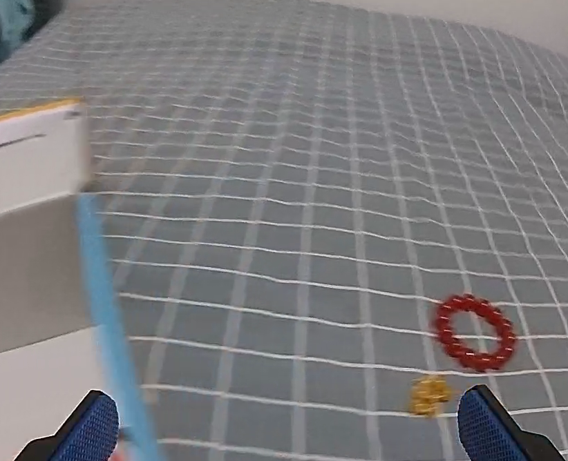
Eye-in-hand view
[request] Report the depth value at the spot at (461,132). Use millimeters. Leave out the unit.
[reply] 610
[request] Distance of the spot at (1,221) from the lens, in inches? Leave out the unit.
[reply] 8.0
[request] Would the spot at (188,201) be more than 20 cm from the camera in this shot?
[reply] Yes.
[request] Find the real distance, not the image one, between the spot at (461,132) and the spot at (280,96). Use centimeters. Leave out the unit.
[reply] 28.7
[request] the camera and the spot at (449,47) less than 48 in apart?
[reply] Yes.
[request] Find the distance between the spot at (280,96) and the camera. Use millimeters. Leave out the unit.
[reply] 643
